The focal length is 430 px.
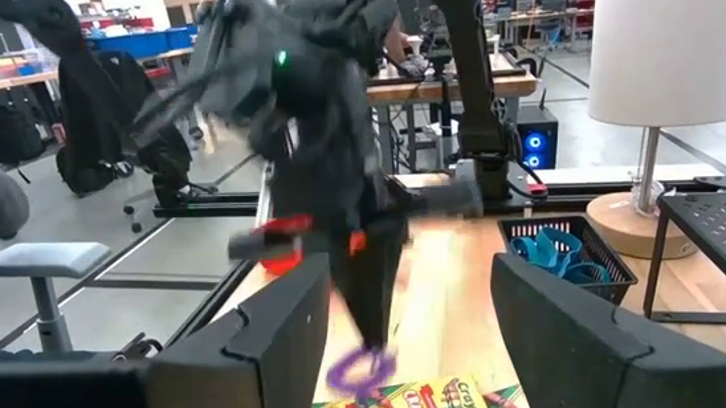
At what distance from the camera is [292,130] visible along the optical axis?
0.858ft

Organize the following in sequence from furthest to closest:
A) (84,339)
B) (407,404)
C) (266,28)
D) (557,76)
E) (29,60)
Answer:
1. (557,76)
2. (29,60)
3. (84,339)
4. (407,404)
5. (266,28)

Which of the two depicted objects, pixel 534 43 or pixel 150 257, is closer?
pixel 150 257

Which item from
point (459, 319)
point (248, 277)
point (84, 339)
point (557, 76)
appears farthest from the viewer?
point (557, 76)

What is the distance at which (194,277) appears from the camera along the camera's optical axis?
2.227 m

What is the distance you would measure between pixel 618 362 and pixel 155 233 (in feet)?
10.017

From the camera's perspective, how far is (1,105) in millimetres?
3366

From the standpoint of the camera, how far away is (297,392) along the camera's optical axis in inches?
3.05

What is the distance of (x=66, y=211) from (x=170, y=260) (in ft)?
4.709

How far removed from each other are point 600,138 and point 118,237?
3.455 meters

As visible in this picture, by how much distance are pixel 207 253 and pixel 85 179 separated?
1740 mm

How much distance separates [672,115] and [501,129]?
0.221m

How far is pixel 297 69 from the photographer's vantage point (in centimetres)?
26.1

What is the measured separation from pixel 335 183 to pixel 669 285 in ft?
1.440

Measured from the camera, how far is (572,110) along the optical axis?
13.067ft

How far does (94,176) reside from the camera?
3535mm

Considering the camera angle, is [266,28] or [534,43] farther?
[534,43]

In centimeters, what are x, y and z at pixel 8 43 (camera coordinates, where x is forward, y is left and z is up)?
(342.4, 278.2, 126.5)

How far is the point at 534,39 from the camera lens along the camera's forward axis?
4864 millimetres

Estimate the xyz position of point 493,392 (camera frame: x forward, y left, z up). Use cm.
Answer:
(37.0, -11.3, -16.4)

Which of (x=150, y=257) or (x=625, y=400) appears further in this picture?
(x=150, y=257)

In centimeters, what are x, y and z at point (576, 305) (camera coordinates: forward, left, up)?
(7.5, -3.8, -1.8)

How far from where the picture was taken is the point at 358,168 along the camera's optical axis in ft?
0.874
